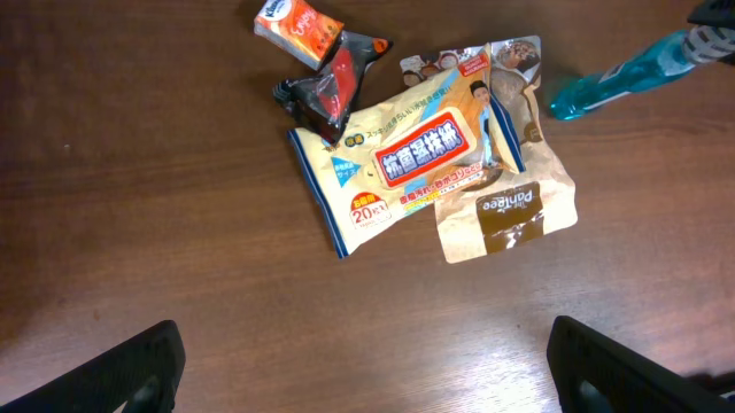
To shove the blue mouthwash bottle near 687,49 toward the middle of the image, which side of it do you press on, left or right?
right
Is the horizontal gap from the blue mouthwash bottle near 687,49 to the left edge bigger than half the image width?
yes
